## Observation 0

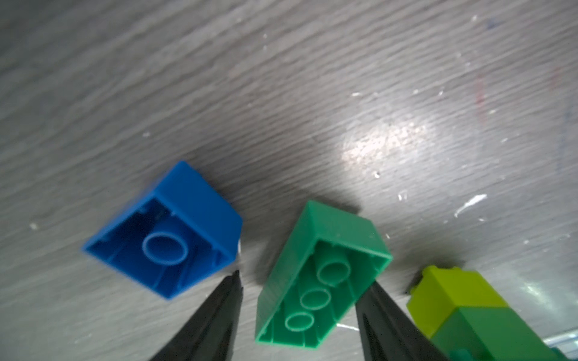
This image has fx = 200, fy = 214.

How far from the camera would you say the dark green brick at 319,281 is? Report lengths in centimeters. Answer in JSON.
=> {"result_cm": 7.7}
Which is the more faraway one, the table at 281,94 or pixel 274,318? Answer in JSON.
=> {"result": "pixel 274,318"}
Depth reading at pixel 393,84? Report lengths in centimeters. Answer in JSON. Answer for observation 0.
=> {"result_cm": 6.8}
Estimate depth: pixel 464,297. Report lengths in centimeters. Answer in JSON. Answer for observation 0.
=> {"result_cm": 9.8}
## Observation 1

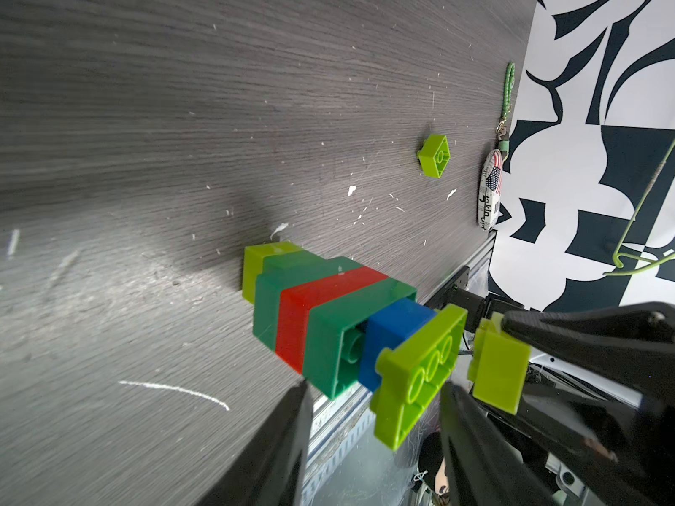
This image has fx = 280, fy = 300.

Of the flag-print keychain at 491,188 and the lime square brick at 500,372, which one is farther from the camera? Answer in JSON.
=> {"result": "flag-print keychain"}
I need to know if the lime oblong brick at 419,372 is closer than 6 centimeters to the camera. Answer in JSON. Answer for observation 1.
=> {"result": false}
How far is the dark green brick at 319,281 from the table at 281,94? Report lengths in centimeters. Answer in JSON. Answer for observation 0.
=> {"result_cm": 6.6}
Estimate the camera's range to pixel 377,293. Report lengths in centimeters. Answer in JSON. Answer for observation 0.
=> {"result_cm": 7.5}
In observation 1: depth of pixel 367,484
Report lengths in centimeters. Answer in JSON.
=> {"result_cm": 46.4}
